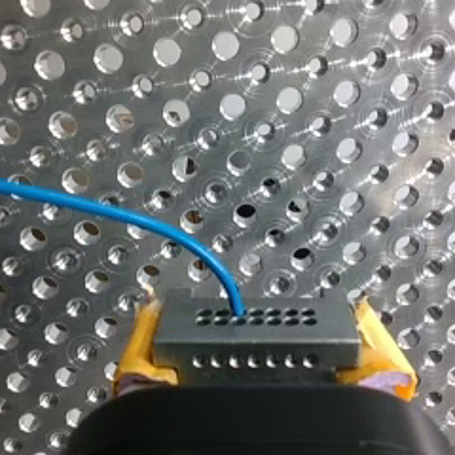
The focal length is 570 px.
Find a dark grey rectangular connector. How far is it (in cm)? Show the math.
Position in the image: (291, 344)
Endpoints: (156, 336), (359, 346)
Apparent span = sqrt((359 - 156)^2 + (346 - 336)^2) = 203 px
Physical span ≈ 4.3 cm
Depth = focal length * physical span / apparent span = 570 * 4.3 / 203 = 12.1 cm
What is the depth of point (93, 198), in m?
0.21
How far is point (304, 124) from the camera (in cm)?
20.4
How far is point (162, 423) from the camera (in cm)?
8.2
